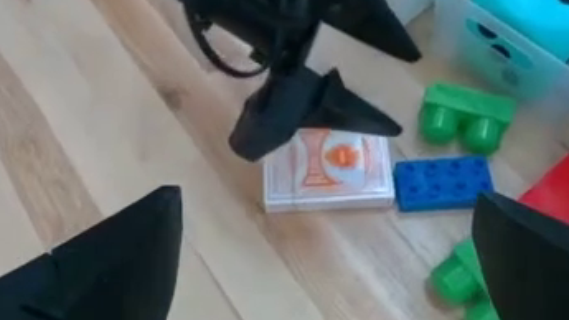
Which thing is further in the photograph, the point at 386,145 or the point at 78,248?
the point at 386,145

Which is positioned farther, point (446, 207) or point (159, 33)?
point (159, 33)

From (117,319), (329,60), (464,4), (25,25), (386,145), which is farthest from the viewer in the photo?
(25,25)

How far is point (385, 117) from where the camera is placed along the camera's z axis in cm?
33.7

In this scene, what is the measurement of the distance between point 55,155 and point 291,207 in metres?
0.196

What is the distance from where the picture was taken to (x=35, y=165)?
42.5 cm

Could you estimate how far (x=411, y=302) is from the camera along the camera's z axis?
1.195 ft

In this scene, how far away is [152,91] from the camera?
44.8 centimetres

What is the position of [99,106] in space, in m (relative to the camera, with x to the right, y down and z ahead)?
(-0.154, -0.045, 0.445)

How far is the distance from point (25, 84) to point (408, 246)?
0.345 metres

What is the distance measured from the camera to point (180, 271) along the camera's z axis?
383 mm

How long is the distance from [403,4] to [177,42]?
7.75 inches

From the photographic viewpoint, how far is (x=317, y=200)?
379 mm

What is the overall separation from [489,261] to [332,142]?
297 millimetres

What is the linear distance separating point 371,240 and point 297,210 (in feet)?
0.185

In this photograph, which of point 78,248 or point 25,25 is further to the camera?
point 25,25

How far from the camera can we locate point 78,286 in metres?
0.066

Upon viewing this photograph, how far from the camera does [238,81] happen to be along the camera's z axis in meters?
0.446

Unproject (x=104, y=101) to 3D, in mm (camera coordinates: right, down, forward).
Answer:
(-151, -49, 447)

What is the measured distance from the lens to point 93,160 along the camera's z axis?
1.391 feet

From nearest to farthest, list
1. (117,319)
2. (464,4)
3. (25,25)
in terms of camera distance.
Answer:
(117,319)
(464,4)
(25,25)

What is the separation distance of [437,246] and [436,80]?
0.138 metres

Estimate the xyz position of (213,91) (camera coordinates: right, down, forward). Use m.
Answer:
(-0.059, -0.057, 0.444)
